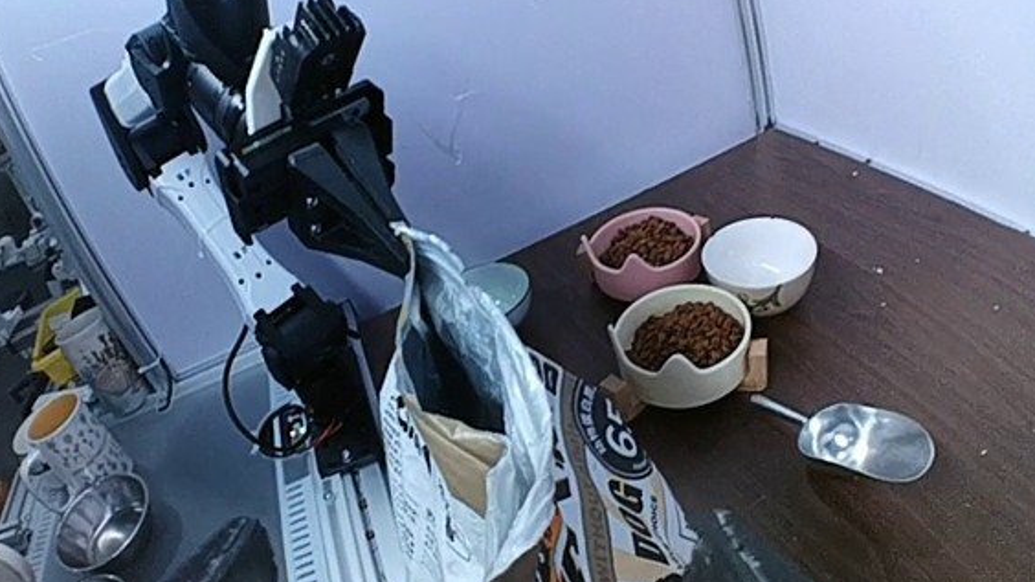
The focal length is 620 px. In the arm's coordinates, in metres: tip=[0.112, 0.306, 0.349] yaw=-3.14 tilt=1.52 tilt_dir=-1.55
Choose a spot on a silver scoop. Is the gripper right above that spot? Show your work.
Silver scoop: at (874, 443)
Spot straight below the gripper: below the picture
Offset right in the picture ≈ 0.211 m
Offset up in the picture ≈ 0.199 m
Picture right, in the arm's axes = (cos(yaw), sin(yaw)) = (cos(-3.14), sin(-3.14)) = (-1.000, -0.002)
Picture up, in the arm's axes = (-sin(yaw), cos(yaw)) = (0.002, -1.000)
Move = offset right × picture right + offset up × picture up = 0.211 × (-1.000, -0.002) + 0.199 × (0.002, -1.000) = (-0.211, -0.199) m
Goal = tip + move = (0.112, 0.306) + (-0.211, -0.199) = (-0.099, 0.107) m
Distance to move = √((-0.211)² + (-0.199)²) = 0.290 m
Lined up (within 0.02 m)? 0.290 ≥ 0.02, so no
